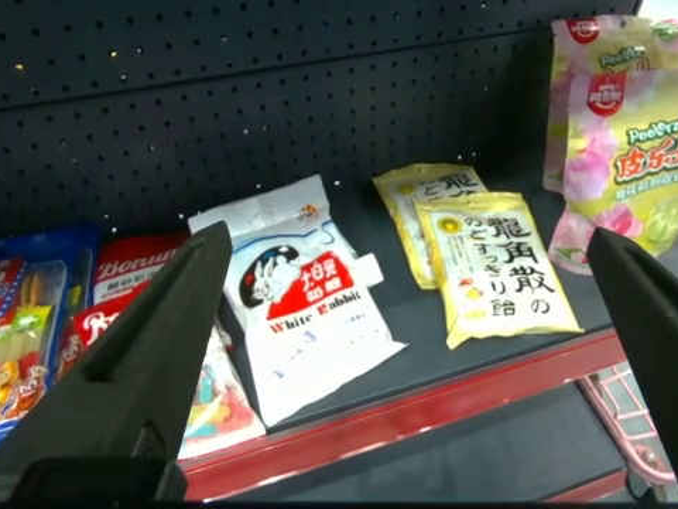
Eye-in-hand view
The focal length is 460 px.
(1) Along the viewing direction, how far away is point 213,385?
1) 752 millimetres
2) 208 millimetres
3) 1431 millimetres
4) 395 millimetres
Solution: 4)
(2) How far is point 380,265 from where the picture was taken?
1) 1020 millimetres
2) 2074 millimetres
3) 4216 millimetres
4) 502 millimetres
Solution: 4)
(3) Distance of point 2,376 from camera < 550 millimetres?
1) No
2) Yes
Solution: 2)
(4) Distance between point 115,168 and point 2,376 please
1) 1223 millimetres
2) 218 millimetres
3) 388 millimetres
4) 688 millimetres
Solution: 2)
